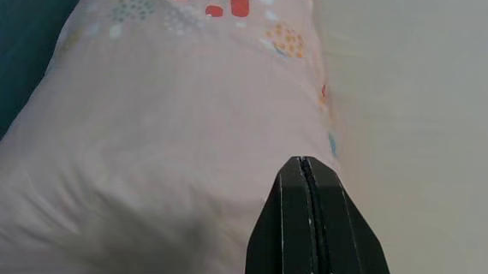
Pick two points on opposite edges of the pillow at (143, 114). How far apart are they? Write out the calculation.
Actual size: about 31.4 cm
Endpoints: (20, 114), (328, 114)
Size in the image = 328 - 20 = 308 px
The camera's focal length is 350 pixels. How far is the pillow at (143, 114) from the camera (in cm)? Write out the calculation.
Distance = focal length * actual size / size in the image = 350 * 31.4 / 308 = 35.7 cm
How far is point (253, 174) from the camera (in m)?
0.284
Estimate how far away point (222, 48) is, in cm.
37.9
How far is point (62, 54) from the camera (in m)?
0.420
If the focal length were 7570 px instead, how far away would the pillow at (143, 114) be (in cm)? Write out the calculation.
Distance = focal length * actual size / size in the image = 7570 * 31.4 / 308 = 771.7 cm
